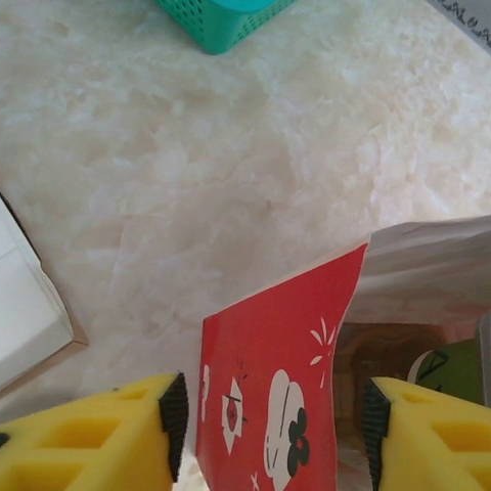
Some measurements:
Follow the gripper's pointing line: does it get within 5.1 centimetres of the green basket at pixel (216, 23)? Answer: nope
Ignoring left-right and up-down, how far ahead of the fingers along the gripper's axis is the green basket at pixel (216, 23)? A rough figure will do. Say it as you would aloud. Answer: thirty-four centimetres
